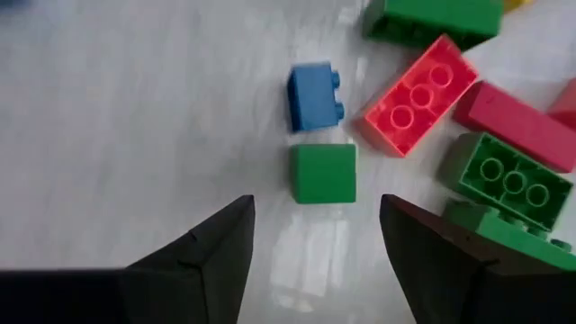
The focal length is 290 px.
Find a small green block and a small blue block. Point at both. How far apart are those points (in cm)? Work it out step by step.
Small green block: pixel (323, 173), depth ≈ 14.5 cm
Small blue block: pixel (315, 96), depth ≈ 14.3 cm
Offset in the image plane ≈ 3.8 cm
Depth offset = 14.5 − 14.3 = 0.2 cm
Total distance = √(offset in the image plane² + depth offset²) = √(3.8² + 0.2²) = 3.8 cm
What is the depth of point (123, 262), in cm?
16.5
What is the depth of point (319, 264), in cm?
17.6
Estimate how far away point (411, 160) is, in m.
0.181
